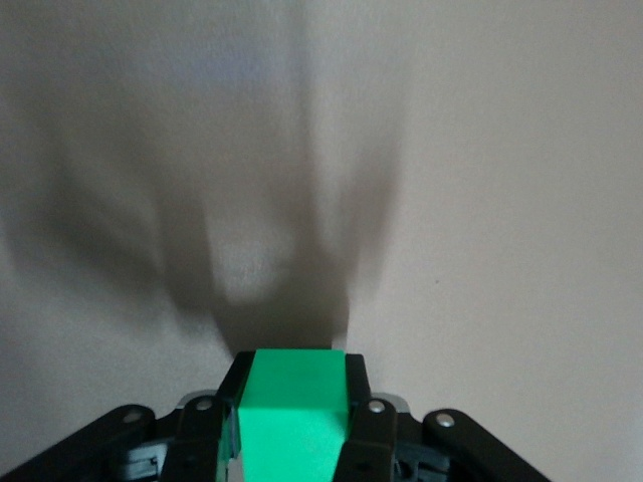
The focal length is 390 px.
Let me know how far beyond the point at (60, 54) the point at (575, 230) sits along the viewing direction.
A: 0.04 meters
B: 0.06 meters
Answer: B
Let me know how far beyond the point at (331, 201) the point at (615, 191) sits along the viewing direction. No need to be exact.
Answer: 0.02 meters
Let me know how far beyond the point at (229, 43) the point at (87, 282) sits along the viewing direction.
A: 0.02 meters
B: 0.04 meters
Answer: A
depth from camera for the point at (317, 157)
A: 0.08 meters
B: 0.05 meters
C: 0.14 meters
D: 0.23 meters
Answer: C
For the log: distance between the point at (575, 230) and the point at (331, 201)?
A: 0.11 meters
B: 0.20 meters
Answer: A
